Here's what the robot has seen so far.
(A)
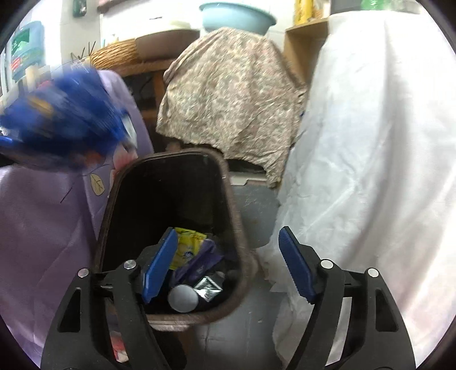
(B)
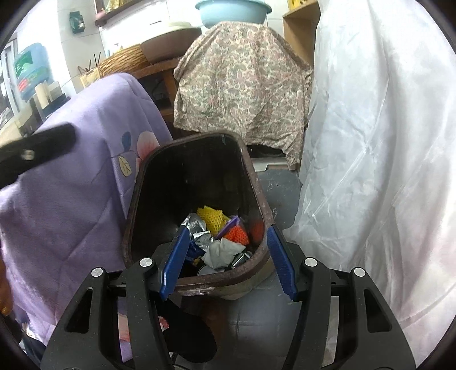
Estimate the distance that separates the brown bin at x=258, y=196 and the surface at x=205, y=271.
23.0 centimeters
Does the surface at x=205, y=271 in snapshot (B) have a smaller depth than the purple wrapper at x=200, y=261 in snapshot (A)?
yes
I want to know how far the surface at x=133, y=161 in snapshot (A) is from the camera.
31.4 centimeters
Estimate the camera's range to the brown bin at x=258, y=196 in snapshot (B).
22.8 centimeters
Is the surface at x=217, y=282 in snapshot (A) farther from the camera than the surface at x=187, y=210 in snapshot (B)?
no
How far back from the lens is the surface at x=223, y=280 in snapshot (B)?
16.3 centimeters
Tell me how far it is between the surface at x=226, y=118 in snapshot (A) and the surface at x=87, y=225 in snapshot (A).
60.9 centimeters
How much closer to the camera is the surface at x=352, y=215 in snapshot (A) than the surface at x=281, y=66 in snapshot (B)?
29.8 centimeters
